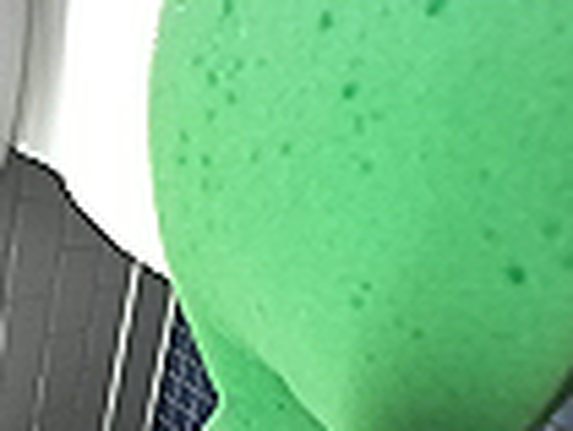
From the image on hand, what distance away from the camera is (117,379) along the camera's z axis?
94.4cm

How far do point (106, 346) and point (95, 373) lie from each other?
5.5 centimetres

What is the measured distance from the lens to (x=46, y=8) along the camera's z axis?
19.25 inches

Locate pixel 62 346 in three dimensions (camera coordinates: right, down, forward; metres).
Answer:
(-0.392, 0.230, 0.838)

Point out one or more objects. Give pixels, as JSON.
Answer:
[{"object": "sponge", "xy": [428, 199]}]

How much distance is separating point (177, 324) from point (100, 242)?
248 millimetres

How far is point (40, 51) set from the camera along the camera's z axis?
0.499 metres

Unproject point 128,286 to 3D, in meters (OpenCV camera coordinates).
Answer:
(-0.299, 0.135, 0.906)

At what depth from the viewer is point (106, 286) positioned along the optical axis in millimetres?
869

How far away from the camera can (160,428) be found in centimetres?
100.4

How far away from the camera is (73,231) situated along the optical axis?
2.598ft

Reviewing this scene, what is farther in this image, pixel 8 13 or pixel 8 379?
pixel 8 379

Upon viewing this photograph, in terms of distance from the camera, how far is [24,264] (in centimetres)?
74.7

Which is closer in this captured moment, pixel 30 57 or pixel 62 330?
pixel 30 57

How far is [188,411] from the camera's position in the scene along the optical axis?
96.2 cm

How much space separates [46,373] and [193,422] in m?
0.299

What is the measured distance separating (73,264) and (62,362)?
18.7 centimetres
